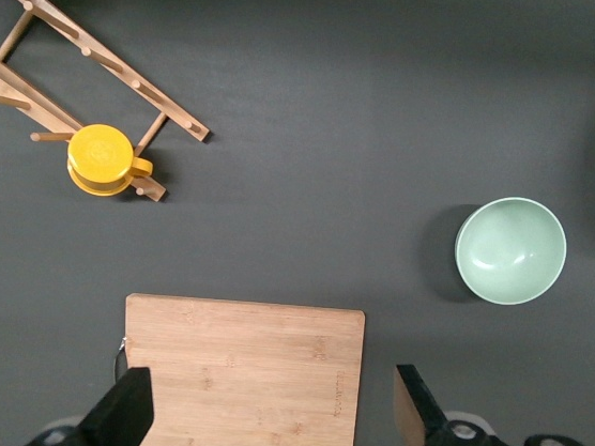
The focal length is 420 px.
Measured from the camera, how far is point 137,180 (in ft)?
1.78

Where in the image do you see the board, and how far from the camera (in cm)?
[244, 380], 57.8 cm

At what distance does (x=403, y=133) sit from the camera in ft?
1.82

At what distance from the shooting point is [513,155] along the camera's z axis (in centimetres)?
55.2

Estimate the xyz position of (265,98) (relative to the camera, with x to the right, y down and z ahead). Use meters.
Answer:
(-0.042, -0.165, 0.557)

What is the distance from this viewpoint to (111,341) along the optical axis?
1.944 ft

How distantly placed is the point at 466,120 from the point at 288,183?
0.25 m

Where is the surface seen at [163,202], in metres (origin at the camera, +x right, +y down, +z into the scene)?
(-0.185, -0.028, 0.573)

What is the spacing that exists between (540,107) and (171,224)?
520mm

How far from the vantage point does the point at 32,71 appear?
1.851 feet

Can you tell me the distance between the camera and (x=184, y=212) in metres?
0.57

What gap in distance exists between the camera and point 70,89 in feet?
1.85

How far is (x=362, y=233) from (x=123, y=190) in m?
0.33

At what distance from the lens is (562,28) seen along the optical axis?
1.760 feet

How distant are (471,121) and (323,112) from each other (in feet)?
0.64
